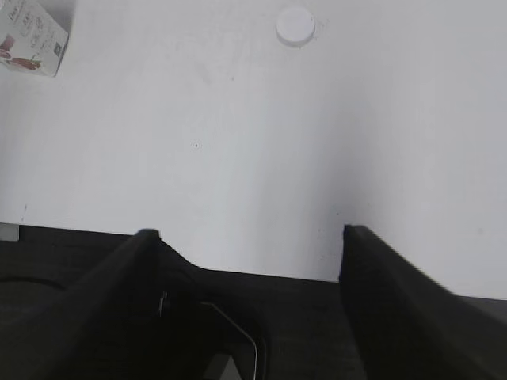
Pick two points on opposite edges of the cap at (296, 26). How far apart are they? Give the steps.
Actual size ≈ 4.0 cm
Endpoints: (276, 26), (315, 26)
Size in the image = 315 - 276 = 39 px
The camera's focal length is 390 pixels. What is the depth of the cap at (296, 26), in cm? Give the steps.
Depth = focal length × actual size / size in the image = 390 × 4.0 / 39 = 40.0 cm
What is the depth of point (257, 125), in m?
0.387
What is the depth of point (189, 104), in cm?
39.7
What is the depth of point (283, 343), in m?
1.024
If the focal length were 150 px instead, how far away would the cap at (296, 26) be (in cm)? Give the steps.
Depth = focal length × actual size / size in the image = 150 × 4.0 / 39 = 15.4 cm
